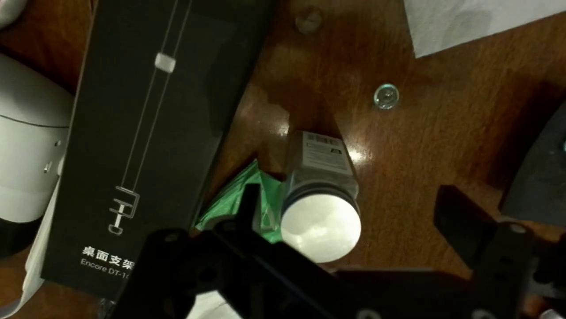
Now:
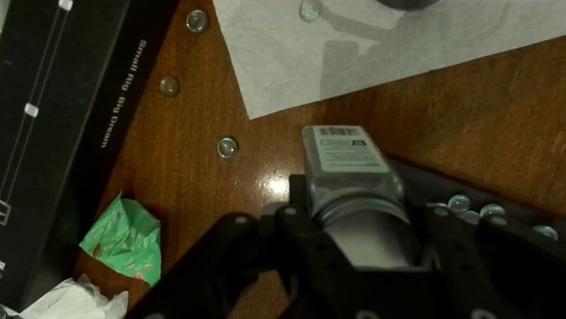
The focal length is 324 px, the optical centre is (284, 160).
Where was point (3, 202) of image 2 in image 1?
[128, 191]
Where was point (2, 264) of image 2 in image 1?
[131, 263]
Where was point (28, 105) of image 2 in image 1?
[160, 56]
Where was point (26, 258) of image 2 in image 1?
hidden
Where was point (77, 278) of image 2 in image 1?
hidden
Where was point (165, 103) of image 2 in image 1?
[302, 44]
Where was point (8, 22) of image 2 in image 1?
out of view
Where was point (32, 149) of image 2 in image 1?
[167, 119]
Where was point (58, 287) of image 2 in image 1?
hidden
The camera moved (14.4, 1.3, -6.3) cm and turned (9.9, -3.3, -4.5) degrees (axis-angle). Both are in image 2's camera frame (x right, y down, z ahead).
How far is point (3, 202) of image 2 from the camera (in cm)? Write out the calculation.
In image 1: (128, 191)
Lens distortion: small
Corrected for the turn = (128, 191) rotated by (-9.9, 3.3, 4.5) degrees = (142, 236)
Shift in x = 142 − 3 = 139 px
Pixels from centre = 142 − 284 = -142 px
Depth = (focal length × move right − pixels from centre × move ahead) / shift = (324 × 14.4 − (-142) × (-6.3)) / 139 = (4665.6 − 894.6) / 139 = 3771 / 139 = 27.1 cm
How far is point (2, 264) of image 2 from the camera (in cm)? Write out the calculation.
In image 1: (131, 263)
Lens distortion: small
Corrected for the turn = (131, 263) rotated by (-9.9, 3.3, 4.5) degrees = (133, 312)
Shift in x = 133 − 2 = 131 px
Pixels from centre = 133 − 284 = -151 px
Depth = (focal length × move right − pixels from centre × move ahead) / shift = (324 × 14.4 − (-151) × (-6.3)) / 131 = (4665.6 − 951.3) / 131 = 3714.3 / 131 = 28.4 cm
